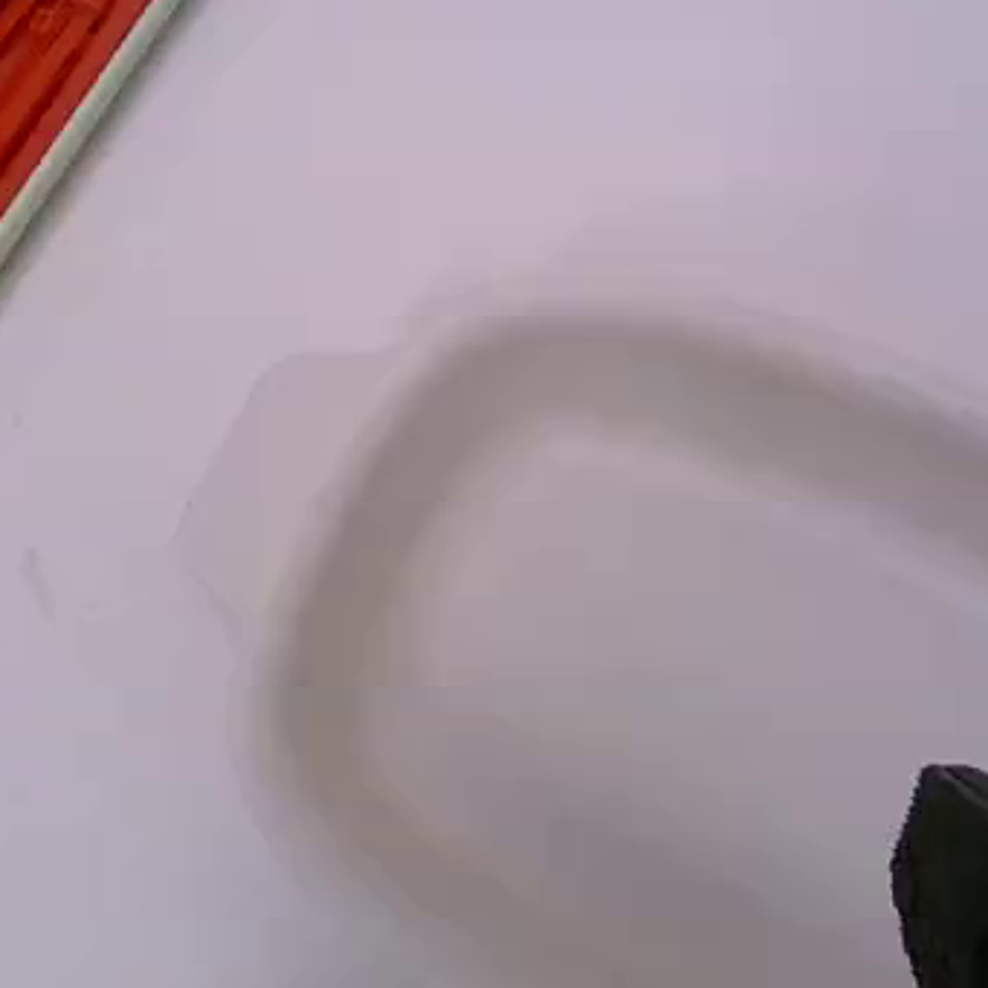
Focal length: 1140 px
Operator: Distance, please: fingertips to the spot at (728, 586). (in inches) Answer in a sentence.
Robot: The gap between the jaw tips and the spot at (728, 586) is about 7.1 in.
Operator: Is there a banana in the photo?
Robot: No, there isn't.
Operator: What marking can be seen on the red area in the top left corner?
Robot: Dark diagonal streaks
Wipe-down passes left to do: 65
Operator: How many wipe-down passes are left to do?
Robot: There are 65 wipe-down passes left to do.
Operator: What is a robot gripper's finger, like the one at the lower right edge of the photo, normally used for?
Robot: It is used for grasping and holding objects.
